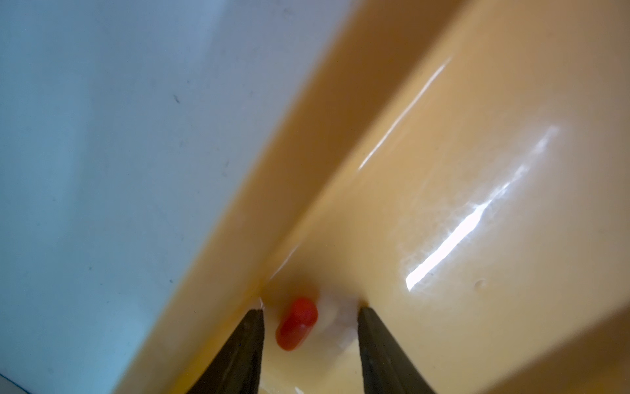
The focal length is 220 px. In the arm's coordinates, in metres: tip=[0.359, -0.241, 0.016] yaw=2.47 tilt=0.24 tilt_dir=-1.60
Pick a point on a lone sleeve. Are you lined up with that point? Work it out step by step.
Lone sleeve: pixel (296, 328)
Spot straight below the gripper: (311, 319)
Gap right in the image ≈ -0.007 m
Gap up in the image ≈ -0.003 m
Image right, in the arm's axes = (cos(yaw), sin(yaw)) = (cos(2.47), sin(2.47)) = (-0.783, 0.622)
Image up, in the arm's axes = (-sin(yaw), cos(yaw)) = (-0.622, -0.783)
Move = gap right × image right + gap up × image up = -0.007 × (-0.783, 0.622) + (-0.003) × (-0.622, -0.783) = (0.007, -0.002) m
New position = tip + move = (0.359, -0.241) + (0.007, -0.002) = (0.366, -0.243) m
Length of the move = √(0.007² + (-0.002)²) = 0.007 m
Lined up (within 0.02 m)? 0.007 < 0.02, so yes
